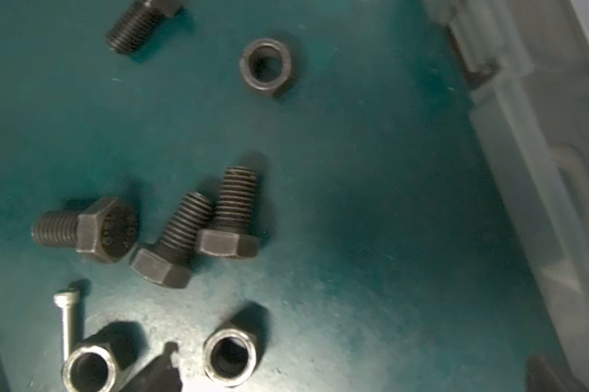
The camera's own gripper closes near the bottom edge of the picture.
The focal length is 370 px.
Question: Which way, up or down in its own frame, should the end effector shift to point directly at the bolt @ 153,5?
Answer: Up

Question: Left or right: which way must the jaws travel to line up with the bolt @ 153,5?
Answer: Left

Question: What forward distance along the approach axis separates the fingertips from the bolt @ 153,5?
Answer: 0.104 m

